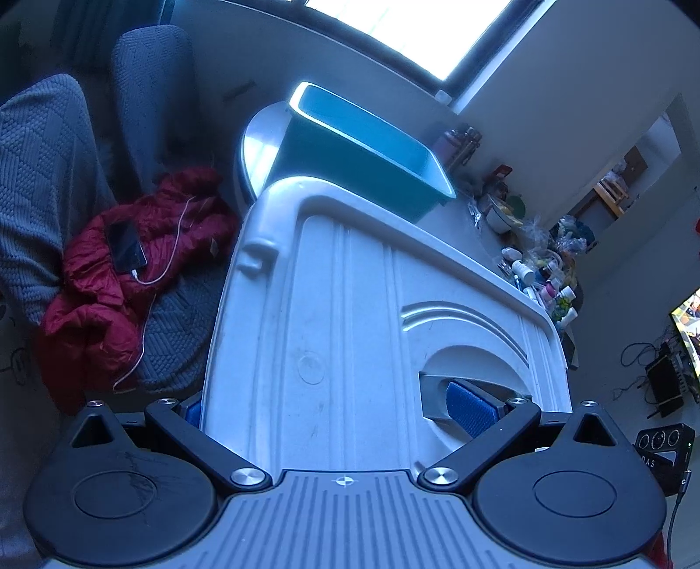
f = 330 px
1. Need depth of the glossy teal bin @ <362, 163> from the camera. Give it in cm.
50 centimetres
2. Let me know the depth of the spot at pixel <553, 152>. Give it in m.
1.17 metres
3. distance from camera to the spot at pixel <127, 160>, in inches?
27 inches
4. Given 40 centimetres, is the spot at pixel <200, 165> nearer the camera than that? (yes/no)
no
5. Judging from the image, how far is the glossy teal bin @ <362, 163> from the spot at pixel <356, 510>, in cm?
52 centimetres
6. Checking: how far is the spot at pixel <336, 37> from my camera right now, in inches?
38 inches
